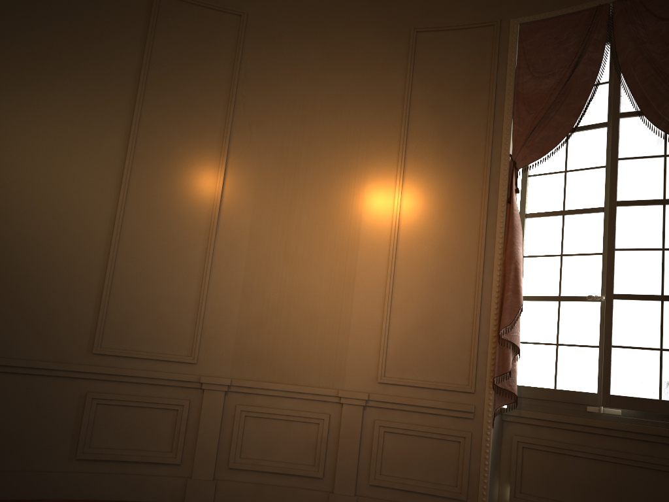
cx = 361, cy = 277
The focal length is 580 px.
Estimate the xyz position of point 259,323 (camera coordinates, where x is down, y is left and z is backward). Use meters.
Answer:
(0.34, 0.76, -4.33)

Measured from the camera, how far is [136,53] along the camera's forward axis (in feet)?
14.3

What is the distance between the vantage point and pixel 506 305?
3.84 m

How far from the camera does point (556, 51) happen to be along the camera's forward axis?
4168 millimetres

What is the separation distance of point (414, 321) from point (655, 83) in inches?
87.5

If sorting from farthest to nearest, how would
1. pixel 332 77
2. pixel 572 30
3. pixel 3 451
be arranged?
pixel 332 77 → pixel 572 30 → pixel 3 451

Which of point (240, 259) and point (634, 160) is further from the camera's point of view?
point (240, 259)

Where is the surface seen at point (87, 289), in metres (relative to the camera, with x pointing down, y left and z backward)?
(0.08, 1.92, -4.06)

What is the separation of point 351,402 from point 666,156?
2.67 metres

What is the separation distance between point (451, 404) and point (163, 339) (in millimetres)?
2109

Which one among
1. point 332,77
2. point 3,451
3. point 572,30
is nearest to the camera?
point 3,451

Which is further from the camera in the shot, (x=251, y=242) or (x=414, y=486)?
(x=251, y=242)

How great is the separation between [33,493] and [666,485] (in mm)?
3971

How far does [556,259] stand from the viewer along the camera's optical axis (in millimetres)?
4119

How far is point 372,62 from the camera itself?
465 centimetres

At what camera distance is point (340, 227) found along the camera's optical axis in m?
4.44

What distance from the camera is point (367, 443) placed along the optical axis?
415cm

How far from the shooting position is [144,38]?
14.4 ft

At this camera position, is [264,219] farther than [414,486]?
Yes

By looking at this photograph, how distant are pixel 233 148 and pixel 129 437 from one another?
7.40ft

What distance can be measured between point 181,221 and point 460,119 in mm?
2234

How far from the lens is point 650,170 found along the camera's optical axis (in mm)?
3779

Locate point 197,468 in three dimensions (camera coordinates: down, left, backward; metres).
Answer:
(1.35, 1.15, -4.09)
